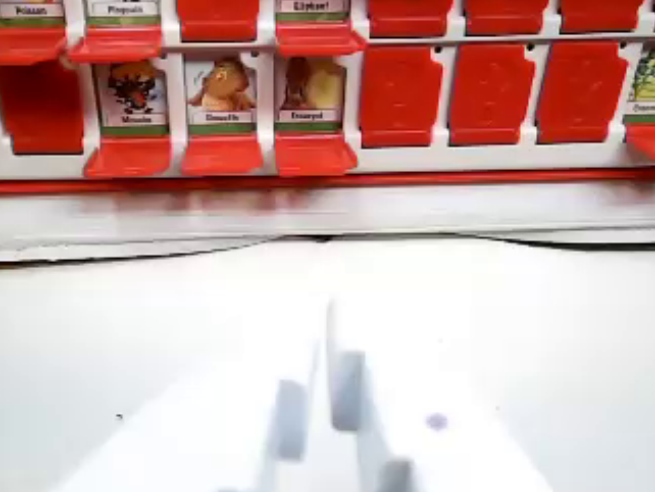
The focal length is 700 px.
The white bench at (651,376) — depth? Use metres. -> 0.279 metres
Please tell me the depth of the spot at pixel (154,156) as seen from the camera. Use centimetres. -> 24.0 centimetres
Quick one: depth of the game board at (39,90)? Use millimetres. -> 235 millimetres
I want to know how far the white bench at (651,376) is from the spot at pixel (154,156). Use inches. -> 7.9 inches
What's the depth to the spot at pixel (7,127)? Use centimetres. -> 23.9 centimetres
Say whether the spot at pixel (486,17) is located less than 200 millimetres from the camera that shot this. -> no
